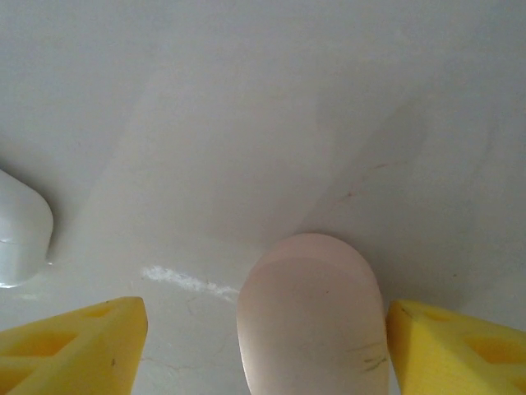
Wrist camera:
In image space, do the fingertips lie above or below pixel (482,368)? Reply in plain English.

In the photo, the fingertips are above pixel (482,368).

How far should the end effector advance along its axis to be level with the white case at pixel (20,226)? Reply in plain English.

Approx. 3.1 cm.

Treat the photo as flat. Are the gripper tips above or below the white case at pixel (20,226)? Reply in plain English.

The gripper tips appear below the white case at pixel (20,226) in the photo.

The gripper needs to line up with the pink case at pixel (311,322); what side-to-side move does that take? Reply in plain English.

1.2 cm right, roughly.

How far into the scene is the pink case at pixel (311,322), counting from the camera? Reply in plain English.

I'd estimate 8.7 cm.

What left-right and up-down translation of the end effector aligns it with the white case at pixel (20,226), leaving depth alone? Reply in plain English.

That's 9.0 cm left and 1.0 cm up.

